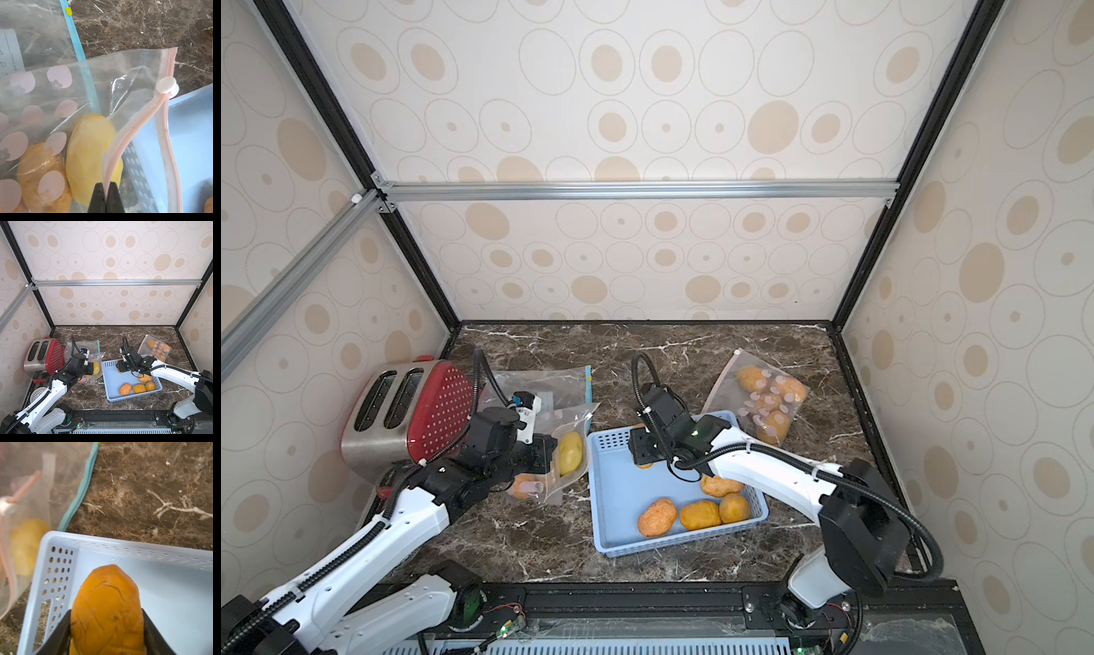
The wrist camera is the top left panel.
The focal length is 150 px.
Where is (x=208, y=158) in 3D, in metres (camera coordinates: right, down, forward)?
(0.194, 0.093, 0.294)

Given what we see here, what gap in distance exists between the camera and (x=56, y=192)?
14.5 cm

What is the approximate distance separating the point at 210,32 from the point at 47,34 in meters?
0.42

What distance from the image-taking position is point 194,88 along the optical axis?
0.34m

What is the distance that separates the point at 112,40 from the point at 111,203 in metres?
0.28

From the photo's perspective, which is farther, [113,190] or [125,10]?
[125,10]

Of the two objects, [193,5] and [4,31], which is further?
[193,5]

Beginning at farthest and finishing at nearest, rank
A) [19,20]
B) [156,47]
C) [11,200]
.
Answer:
[156,47], [19,20], [11,200]

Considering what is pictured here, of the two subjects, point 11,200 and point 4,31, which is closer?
point 11,200

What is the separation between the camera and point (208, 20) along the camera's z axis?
425 mm

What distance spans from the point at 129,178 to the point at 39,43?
25.0 centimetres

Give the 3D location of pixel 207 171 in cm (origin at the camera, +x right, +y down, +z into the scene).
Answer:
(18.6, 11.2, 28.5)

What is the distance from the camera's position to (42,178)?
143 millimetres

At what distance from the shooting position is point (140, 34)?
333 millimetres

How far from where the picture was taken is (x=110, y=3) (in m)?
0.33

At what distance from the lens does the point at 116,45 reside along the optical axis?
0.995ft

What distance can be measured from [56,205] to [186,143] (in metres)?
0.24

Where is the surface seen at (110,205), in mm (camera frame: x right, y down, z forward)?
(2, 46, 76)

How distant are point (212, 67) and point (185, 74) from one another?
3.68 inches

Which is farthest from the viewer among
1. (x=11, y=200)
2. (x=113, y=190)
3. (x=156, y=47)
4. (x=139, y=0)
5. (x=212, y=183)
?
(x=139, y=0)

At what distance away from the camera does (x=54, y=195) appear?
144 mm

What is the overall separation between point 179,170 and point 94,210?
0.24 metres

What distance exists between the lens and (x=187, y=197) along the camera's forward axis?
26.0 cm
